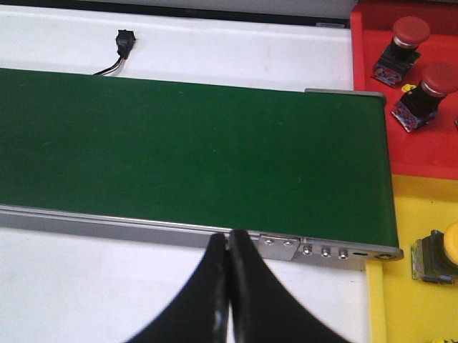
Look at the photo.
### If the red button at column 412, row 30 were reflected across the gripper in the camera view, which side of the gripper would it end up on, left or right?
left

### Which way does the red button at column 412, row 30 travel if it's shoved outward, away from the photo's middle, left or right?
right

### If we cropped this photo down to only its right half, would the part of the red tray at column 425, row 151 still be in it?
yes

